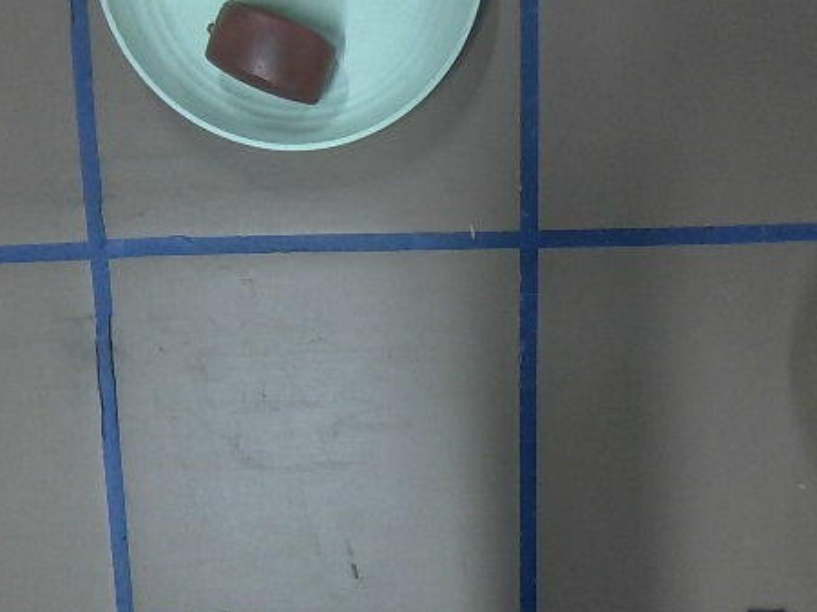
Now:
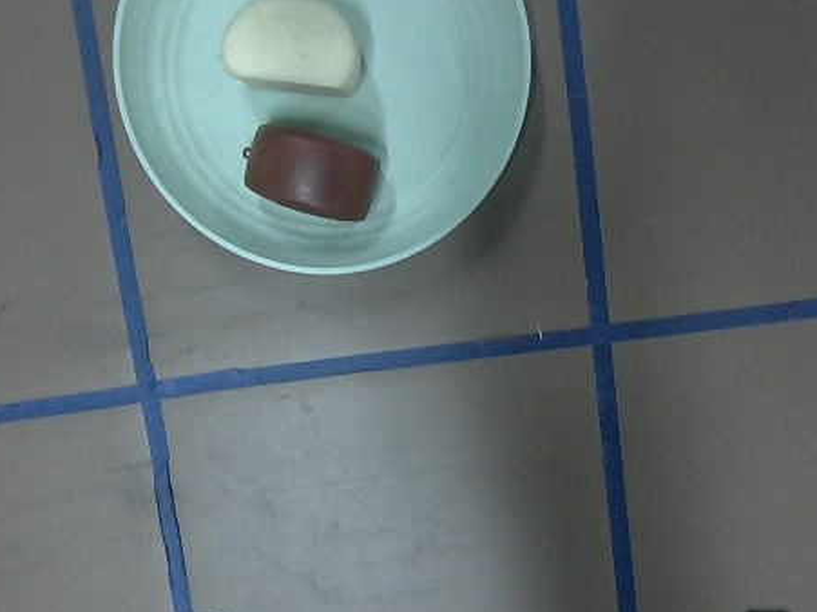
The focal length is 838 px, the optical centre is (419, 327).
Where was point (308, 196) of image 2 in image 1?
[263, 71]
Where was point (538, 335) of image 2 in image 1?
[471, 234]
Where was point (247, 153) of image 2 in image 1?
[211, 27]
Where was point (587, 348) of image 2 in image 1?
[515, 251]
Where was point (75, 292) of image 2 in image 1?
[37, 146]
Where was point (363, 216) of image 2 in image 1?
[315, 100]
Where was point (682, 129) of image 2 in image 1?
[623, 52]
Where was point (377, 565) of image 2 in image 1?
[299, 436]
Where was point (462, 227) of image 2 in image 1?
[409, 123]
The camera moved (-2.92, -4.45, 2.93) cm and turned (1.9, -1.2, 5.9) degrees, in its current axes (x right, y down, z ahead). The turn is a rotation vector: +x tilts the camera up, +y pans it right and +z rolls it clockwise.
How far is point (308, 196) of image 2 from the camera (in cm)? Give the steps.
Same point in image 1: (263, 71)
Lens distortion: small
Corrected for the turn = (263, 71) rotated by (-1.9, 1.2, -5.9) degrees = (259, 118)
Disparity in y = 118 - 196 = -78 px
Pixels from centre = 118 - 327 = -209 px
Depth = (focal length × move down - pixels from centre × move ahead) / disparity = (838 × (-4.45) - (-209) × 2.93) / (-78) = (-3729.1 - (-612.37)) / (-78) = -3116.73 / (-78) = 40.0 cm
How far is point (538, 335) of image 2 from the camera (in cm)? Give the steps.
Same point in image 1: (471, 234)
Lens distortion: small
Corrected for the turn = (471, 234) rotated by (-1.9, 1.2, -5.9) degrees = (480, 256)
Disparity in y = 256 - 335 = -79 px
Pixels from centre = 256 - 327 = -71 px
Depth = (focal length × move down - pixels from centre × move ahead) / disparity = (838 × (-4.45) - (-71) × 2.93) / (-79) = (-3729.1 - (-208.03)) / (-79) = -3521.07 / (-79) = 44.6 cm
